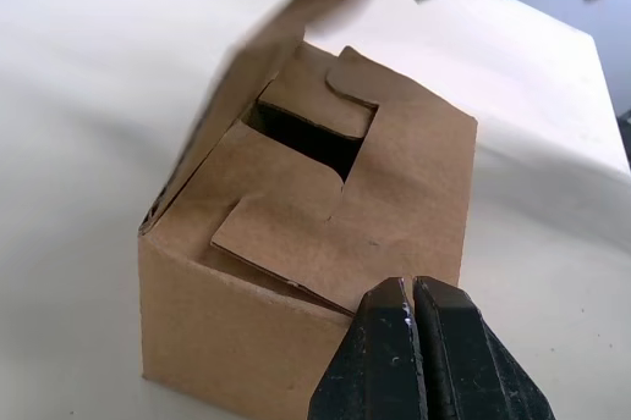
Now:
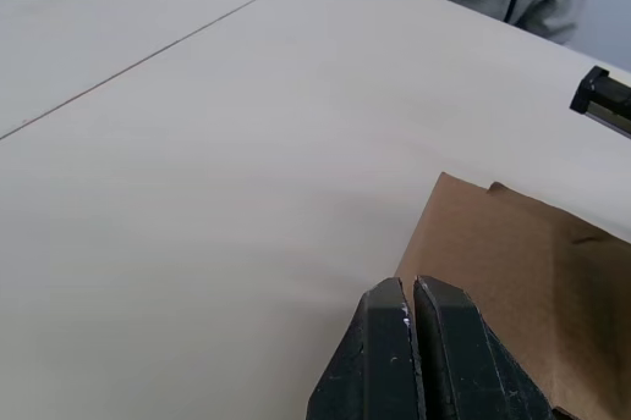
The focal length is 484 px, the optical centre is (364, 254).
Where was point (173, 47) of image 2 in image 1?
out of view
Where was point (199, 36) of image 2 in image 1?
out of view
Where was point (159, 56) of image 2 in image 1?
out of view
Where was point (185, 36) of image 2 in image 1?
out of view
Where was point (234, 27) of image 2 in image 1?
out of view
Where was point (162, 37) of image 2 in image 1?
out of view
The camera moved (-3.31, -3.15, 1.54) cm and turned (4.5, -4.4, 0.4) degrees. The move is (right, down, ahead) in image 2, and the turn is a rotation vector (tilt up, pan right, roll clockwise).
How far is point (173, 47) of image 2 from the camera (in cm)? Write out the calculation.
In image 1: out of view, so can't triangulate
Estimated depth ~ 31.0 cm
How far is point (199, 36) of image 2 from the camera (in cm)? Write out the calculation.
In image 1: out of view, so can't triangulate
Estimated depth ~ 33.2 cm
